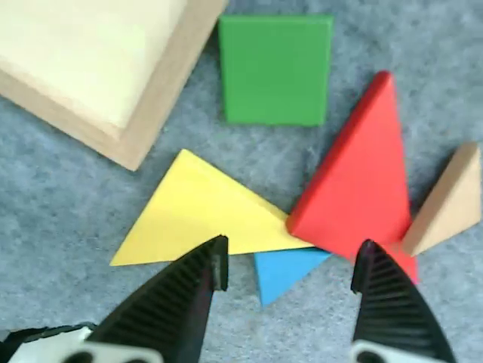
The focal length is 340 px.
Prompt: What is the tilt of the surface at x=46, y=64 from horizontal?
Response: 0°

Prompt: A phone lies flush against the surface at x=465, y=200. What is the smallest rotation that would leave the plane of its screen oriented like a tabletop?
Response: 22°

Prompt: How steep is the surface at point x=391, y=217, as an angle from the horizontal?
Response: 8°

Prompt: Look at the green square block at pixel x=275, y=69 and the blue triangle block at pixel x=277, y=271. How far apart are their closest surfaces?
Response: 5.4 cm

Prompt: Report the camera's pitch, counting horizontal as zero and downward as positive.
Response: 63°

